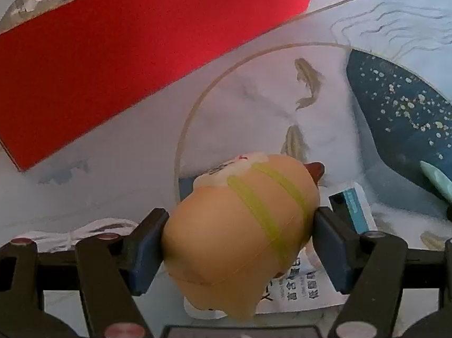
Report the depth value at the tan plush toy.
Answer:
roughly 12.1 cm
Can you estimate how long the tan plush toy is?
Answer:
roughly 6.2 cm
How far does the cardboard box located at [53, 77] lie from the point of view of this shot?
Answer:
roughly 19.7 cm
